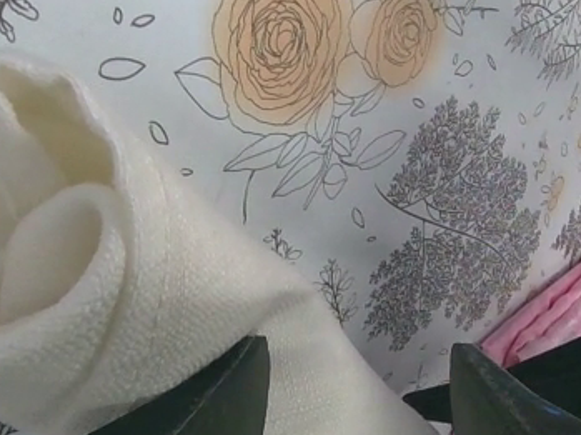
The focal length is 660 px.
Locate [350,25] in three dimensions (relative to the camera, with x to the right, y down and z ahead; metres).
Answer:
(0.015, -0.045, 0.159)

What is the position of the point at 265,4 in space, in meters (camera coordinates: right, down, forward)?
(-0.005, -0.044, 0.141)

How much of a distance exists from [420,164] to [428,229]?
28mm

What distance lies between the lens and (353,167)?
0.179m

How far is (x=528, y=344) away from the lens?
27.5cm

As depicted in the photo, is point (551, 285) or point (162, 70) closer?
point (162, 70)

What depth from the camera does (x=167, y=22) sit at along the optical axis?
0.417 ft

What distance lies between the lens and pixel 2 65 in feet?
0.334

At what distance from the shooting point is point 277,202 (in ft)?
0.535

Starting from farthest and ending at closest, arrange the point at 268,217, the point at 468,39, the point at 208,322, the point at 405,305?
the point at 405,305 → the point at 468,39 → the point at 268,217 → the point at 208,322

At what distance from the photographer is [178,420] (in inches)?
3.73

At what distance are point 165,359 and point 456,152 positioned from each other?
0.128 meters

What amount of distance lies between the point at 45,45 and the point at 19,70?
13 millimetres

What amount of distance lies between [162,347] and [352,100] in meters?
0.082

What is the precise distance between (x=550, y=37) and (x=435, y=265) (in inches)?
3.55

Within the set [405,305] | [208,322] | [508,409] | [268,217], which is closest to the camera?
[508,409]

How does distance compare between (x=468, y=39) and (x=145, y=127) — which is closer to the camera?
(x=145, y=127)

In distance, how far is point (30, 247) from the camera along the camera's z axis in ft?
0.359

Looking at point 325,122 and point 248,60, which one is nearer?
point 248,60

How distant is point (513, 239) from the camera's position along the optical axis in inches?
10.53

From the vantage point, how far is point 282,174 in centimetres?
16.1

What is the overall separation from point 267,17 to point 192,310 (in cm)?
6.3

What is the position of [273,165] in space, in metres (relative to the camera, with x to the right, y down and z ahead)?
(-0.004, -0.012, 0.158)
